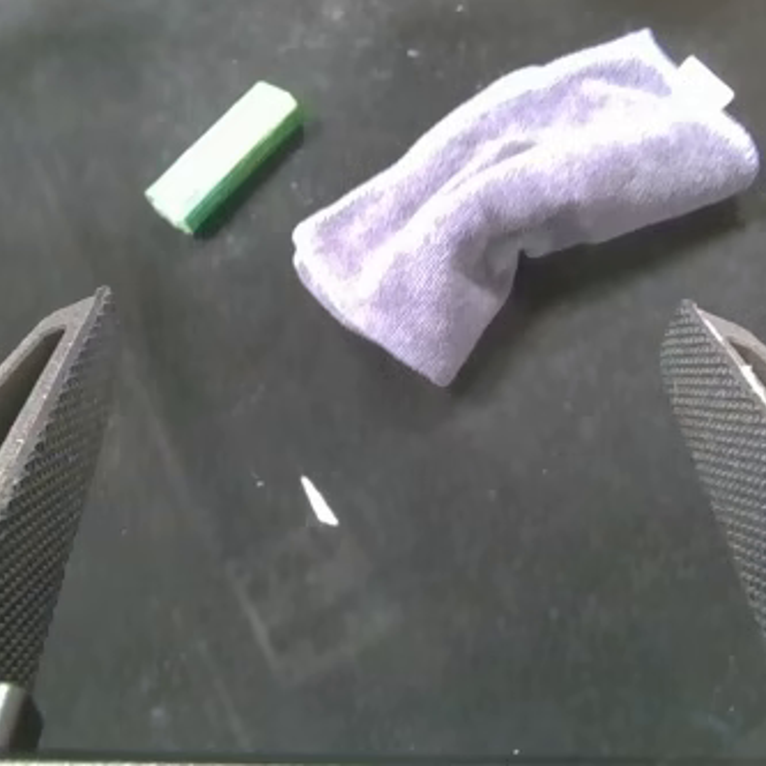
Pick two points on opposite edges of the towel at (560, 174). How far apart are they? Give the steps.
Actual size ≈ 16.4 cm
Edge pixels: (341, 319), (693, 87)
Apparent size = √((693 - 341)² + (319 - 87)²) = 422 px
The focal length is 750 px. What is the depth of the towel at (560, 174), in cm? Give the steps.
Distance = focal length · actual size / apparent size = 750 · 16.4 / 422 = 29.1 cm
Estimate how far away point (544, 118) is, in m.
0.297
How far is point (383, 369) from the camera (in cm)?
29.9
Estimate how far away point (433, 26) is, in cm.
38.0
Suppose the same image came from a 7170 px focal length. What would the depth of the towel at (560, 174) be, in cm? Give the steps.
Distance = focal length · actual size / apparent size = 7170 · 16.4 / 422 = 278.6 cm
